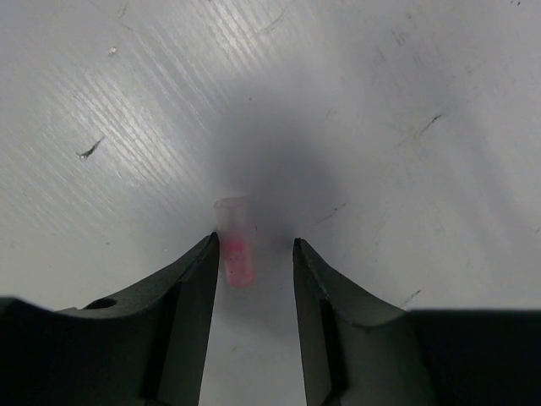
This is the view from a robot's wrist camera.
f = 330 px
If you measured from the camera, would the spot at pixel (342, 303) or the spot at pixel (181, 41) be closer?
the spot at pixel (342, 303)
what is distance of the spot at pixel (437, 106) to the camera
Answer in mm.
138mm
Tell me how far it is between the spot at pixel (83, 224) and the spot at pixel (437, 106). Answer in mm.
161mm
